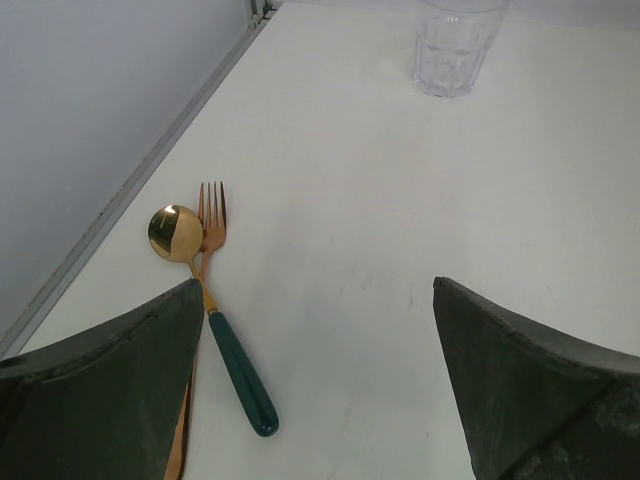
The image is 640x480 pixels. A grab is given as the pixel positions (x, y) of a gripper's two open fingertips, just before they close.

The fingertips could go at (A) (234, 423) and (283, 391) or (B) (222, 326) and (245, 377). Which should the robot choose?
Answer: A

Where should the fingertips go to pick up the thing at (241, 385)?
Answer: [[210, 377], [263, 346]]

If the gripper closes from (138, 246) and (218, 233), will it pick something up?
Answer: Yes

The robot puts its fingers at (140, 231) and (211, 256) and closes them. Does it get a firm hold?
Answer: Yes

